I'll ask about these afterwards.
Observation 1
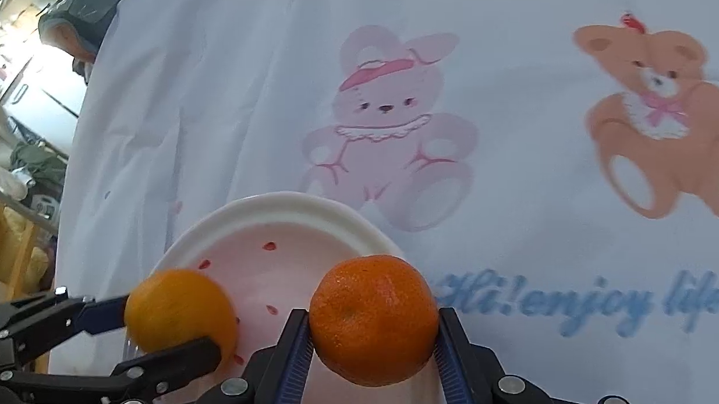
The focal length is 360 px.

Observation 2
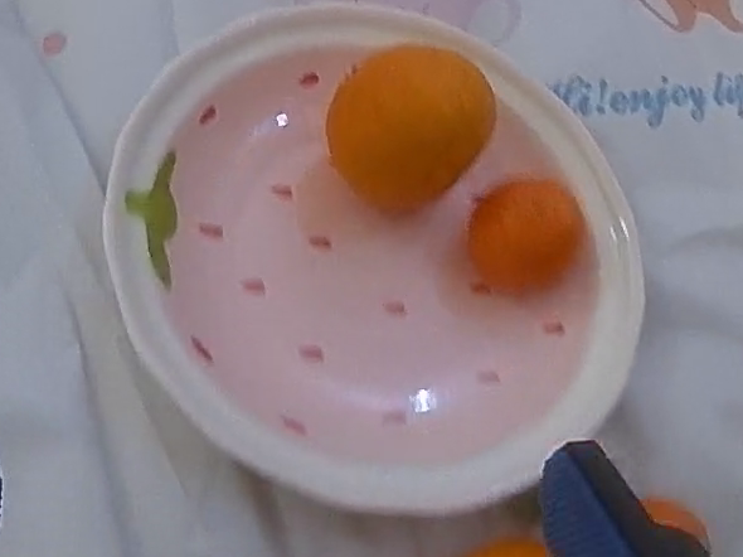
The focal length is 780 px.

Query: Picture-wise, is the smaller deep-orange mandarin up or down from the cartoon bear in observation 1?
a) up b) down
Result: b)
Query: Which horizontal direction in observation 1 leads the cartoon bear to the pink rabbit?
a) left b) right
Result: a)
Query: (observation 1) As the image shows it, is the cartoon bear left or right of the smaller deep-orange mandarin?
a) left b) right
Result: b)
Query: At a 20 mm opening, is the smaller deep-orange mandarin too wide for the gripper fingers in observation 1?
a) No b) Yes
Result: b)
